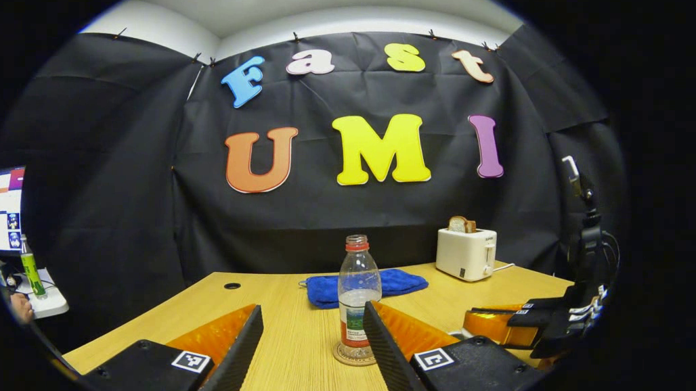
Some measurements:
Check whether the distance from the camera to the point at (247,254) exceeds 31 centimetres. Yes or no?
yes
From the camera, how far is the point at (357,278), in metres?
The depth is 0.245 metres.
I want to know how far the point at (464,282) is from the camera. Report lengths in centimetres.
Approximately 51.8 centimetres.
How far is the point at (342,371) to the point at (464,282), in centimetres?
Straight line: 46.5 centimetres.
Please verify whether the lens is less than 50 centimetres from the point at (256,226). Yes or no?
no
